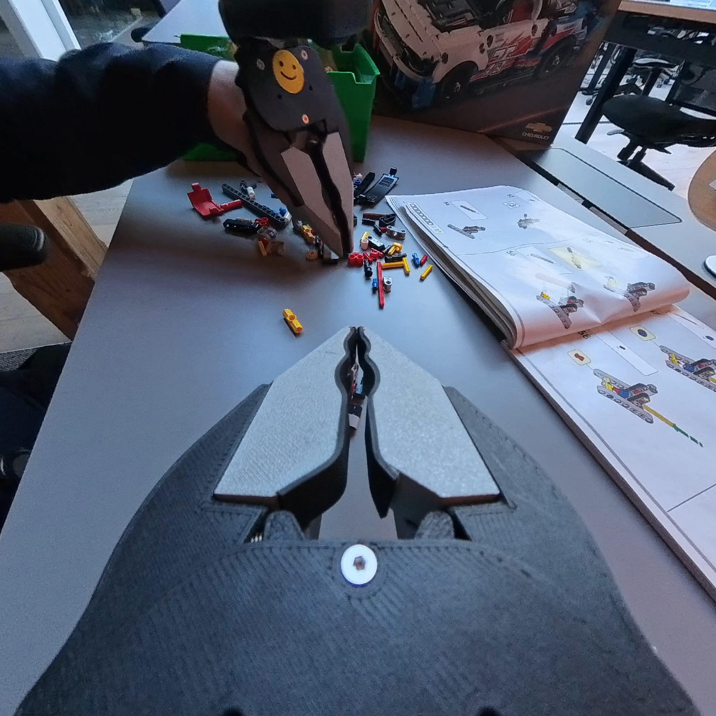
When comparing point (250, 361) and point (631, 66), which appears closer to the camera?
point (250, 361)

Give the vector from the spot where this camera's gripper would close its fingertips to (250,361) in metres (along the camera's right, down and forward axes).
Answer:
(-0.081, 0.017, 0.074)

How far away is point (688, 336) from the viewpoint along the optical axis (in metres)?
0.26

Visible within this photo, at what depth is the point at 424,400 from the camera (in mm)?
90

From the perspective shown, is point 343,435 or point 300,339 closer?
point 343,435

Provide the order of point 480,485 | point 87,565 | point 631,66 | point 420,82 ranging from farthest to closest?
1. point 631,66
2. point 420,82
3. point 87,565
4. point 480,485

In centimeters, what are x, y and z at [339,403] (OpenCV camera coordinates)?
(-0.5, 1.4, 9.1)

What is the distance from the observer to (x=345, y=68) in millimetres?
518

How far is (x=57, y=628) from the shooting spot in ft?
0.44

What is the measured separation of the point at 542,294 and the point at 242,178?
399 mm

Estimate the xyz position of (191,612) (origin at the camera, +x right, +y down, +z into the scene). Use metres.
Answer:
(-0.025, 0.037, 0.044)

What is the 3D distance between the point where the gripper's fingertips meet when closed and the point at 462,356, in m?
0.12

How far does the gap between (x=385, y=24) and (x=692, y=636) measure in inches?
31.19

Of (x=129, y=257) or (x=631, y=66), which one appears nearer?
(x=129, y=257)

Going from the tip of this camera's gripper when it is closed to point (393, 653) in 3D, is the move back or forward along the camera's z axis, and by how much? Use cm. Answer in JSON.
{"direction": "back", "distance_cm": 11.2}

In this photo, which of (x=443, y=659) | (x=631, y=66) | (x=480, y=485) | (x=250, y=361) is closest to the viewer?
(x=443, y=659)

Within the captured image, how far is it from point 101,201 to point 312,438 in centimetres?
226.0

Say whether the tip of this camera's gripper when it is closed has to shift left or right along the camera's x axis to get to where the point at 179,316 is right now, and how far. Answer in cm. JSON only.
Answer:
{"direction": "left", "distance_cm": 14.9}

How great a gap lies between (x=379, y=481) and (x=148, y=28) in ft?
11.83

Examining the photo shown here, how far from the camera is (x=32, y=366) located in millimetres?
348

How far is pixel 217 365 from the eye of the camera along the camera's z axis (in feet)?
0.73

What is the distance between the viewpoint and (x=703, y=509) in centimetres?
17.5

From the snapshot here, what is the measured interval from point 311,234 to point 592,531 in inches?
13.11

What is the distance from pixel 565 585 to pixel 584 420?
196 millimetres

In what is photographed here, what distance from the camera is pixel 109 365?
219mm

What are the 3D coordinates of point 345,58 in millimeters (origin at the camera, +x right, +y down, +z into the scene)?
(-22, -504, 505)

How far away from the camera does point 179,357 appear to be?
8.91 inches
